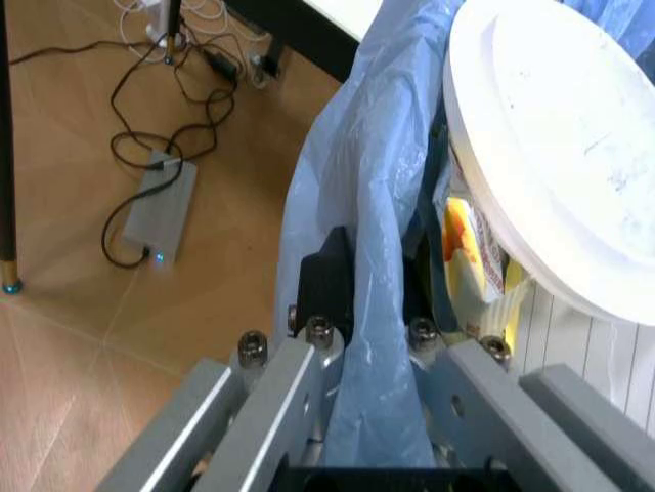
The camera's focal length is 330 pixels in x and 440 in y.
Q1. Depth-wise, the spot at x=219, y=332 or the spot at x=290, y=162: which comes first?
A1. spot at x=219, y=332

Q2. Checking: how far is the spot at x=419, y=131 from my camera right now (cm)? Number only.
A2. 8.2

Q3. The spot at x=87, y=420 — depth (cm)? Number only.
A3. 72.0

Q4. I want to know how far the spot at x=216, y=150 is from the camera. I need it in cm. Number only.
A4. 115.0

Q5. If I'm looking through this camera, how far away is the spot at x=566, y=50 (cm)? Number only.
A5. 9.8

